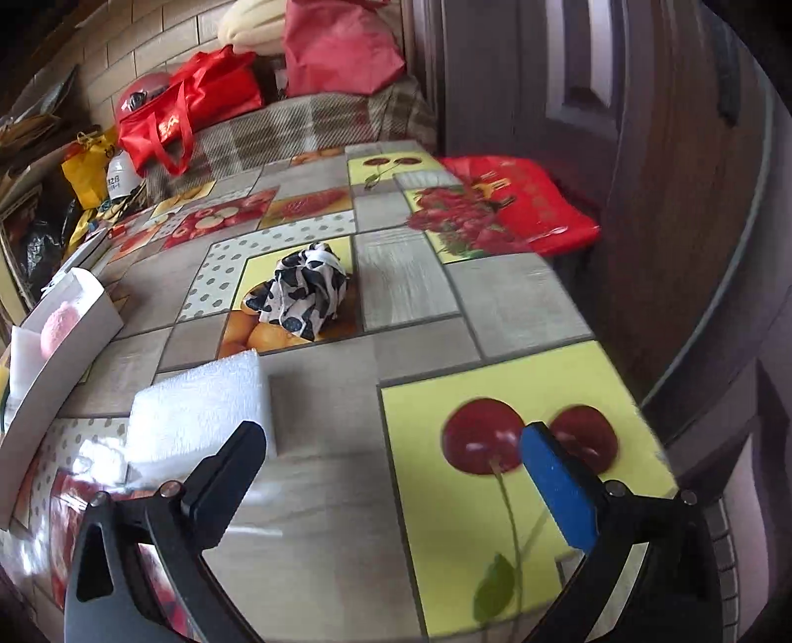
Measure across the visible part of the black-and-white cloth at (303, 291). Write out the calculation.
Physical span: about 4.2 cm
Edges: (276, 265), (330, 317)
Span in the image = sqrt((330 - 276)^2 + (317 - 265)^2) = 75 px
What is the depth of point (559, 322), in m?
0.164
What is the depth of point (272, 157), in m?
0.572
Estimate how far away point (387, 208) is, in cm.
28.5
